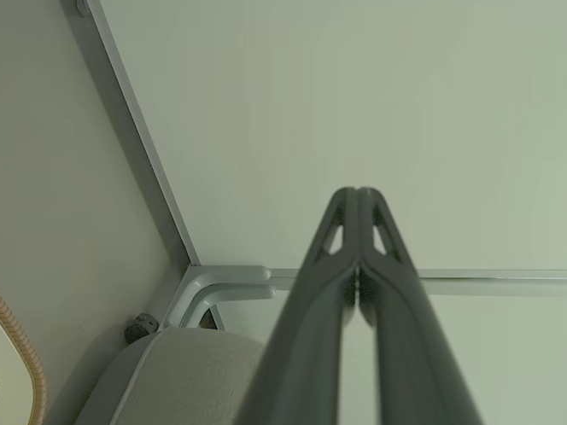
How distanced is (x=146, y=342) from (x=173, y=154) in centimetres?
32.9

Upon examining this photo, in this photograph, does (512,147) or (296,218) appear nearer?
(512,147)

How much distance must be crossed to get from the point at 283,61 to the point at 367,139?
188 millimetres

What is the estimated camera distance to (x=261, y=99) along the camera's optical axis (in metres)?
0.684

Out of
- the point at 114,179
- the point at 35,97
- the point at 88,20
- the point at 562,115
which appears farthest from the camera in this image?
the point at 114,179

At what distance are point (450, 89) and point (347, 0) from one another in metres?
0.202

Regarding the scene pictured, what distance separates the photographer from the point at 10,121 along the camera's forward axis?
603 mm

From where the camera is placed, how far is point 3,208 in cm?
60.3

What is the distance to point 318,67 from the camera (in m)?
0.628

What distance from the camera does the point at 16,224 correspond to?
2.046 ft

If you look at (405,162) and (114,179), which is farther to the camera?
(114,179)

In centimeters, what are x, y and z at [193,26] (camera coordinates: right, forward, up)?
(-13.4, 62.9, 28.0)

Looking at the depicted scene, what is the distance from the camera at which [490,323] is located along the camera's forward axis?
2.751 ft

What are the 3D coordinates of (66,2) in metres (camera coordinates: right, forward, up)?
(-0.341, 0.678, 0.332)

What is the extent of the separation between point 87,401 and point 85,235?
0.258m

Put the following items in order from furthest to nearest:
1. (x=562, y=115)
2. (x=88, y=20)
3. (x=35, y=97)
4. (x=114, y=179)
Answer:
(x=114, y=179)
(x=88, y=20)
(x=35, y=97)
(x=562, y=115)

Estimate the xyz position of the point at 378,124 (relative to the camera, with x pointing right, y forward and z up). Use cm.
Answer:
(15.8, 66.5, 14.6)

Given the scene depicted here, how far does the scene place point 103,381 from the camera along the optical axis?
726 mm

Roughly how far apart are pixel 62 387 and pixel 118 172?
1.192 feet

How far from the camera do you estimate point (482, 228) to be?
74.3cm

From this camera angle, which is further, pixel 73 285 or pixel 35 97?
pixel 73 285

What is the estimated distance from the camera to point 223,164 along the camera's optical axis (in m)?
0.787

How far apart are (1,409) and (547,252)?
83.4 centimetres
